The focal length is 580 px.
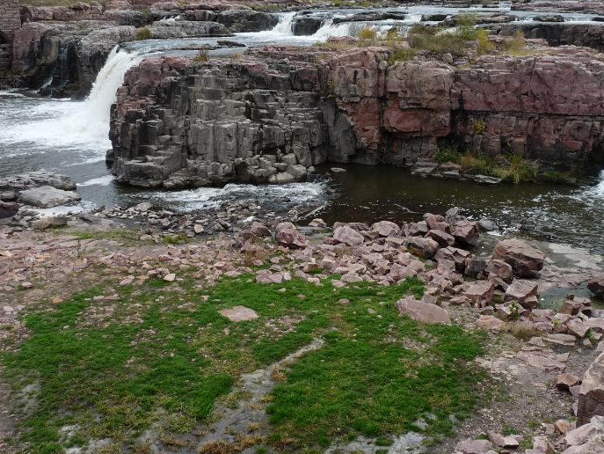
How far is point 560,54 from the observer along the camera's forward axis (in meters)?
22.4

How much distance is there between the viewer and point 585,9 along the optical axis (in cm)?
3557

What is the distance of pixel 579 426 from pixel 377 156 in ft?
59.5

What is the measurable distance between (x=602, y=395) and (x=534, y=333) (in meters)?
3.63

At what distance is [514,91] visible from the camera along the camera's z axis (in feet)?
73.2

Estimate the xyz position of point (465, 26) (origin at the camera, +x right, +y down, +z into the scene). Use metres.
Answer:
(7.55, -9.23, 25.98)

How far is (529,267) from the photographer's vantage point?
1413 centimetres

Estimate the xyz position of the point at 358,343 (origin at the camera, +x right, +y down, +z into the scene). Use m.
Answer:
(1.02, 2.08, 10.47)

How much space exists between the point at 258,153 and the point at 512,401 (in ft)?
52.0

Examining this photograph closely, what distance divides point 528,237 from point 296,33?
22627mm

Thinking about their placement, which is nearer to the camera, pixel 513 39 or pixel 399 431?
pixel 399 431

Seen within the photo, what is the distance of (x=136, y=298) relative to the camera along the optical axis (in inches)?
487

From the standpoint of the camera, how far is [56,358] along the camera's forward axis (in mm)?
10234

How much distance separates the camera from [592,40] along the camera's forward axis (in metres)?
26.9

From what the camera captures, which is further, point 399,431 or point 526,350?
point 526,350

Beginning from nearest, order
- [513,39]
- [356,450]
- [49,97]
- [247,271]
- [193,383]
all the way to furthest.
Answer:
[356,450] < [193,383] < [247,271] < [513,39] < [49,97]

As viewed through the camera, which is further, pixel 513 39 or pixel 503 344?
pixel 513 39

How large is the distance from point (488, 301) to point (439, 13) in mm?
27036

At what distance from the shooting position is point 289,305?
39.4 feet

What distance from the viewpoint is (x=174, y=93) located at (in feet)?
75.5

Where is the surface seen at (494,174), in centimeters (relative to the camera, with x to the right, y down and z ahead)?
(755, -205, 2227)

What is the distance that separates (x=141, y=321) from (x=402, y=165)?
51.0ft

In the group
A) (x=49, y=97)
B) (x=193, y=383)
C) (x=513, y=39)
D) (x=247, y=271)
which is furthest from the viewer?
(x=49, y=97)
